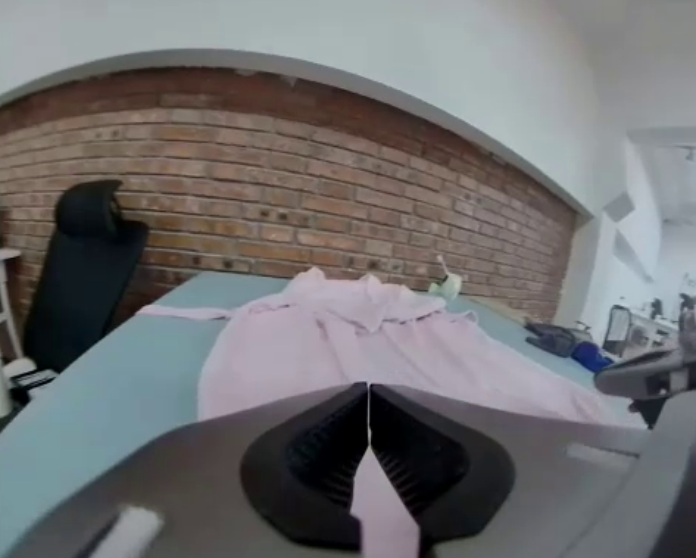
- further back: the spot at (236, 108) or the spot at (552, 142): the spot at (552, 142)
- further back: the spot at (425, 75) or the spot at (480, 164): the spot at (480, 164)
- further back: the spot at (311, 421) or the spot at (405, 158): the spot at (405, 158)
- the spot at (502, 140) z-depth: 67.1 cm
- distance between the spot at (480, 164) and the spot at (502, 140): 16.1 cm
